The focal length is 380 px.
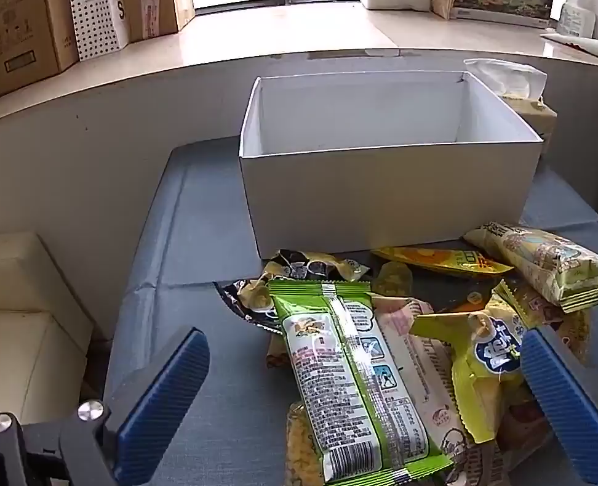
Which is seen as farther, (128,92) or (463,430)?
(128,92)

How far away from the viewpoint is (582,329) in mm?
241

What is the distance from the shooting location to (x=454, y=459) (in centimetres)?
18.9

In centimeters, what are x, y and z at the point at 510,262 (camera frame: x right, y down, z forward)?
(18.1, 1.9, 28.9)

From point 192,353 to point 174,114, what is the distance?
21.27 inches

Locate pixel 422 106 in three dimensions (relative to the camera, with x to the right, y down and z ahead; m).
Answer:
(0.168, -0.190, 0.481)

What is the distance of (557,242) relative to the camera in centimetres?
25.0

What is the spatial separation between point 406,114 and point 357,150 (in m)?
0.232

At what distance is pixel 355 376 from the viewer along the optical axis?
0.217 meters

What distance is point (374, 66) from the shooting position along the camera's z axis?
527 mm

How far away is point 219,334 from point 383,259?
0.177 metres

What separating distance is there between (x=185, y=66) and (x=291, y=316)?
0.444m

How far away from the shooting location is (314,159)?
1.017 feet

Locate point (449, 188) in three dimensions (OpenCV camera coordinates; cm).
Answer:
(14.2, -5.2, 33.7)

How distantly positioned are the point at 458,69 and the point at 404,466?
0.572 meters

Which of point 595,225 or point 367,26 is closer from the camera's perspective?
point 595,225

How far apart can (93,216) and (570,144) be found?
39.07 inches

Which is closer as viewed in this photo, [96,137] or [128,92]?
[128,92]

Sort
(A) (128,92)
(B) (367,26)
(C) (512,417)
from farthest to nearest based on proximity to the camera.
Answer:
(B) (367,26) > (A) (128,92) > (C) (512,417)

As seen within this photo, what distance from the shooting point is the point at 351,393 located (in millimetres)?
207

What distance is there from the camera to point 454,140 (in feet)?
1.692

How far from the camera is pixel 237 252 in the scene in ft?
1.316

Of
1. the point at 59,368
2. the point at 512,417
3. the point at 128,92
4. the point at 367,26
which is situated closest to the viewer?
the point at 512,417
